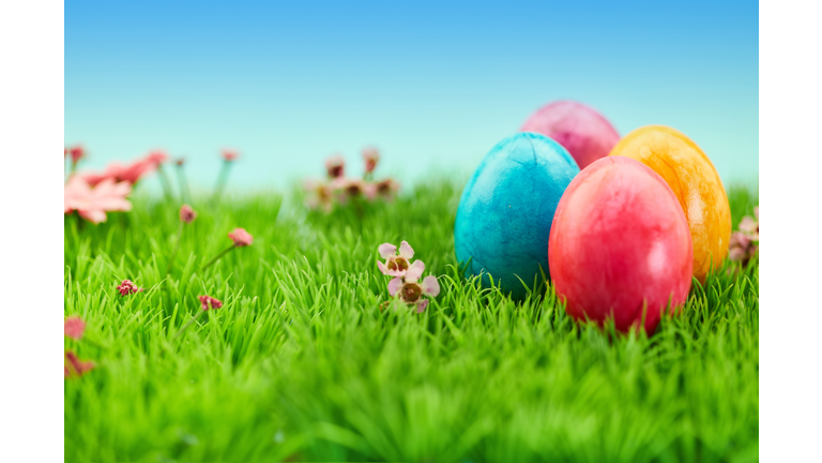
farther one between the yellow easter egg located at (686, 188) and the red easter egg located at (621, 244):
The yellow easter egg.
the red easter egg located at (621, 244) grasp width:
4.2 cm.
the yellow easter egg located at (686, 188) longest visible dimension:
5.3 cm.
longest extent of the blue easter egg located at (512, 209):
5.6 cm.
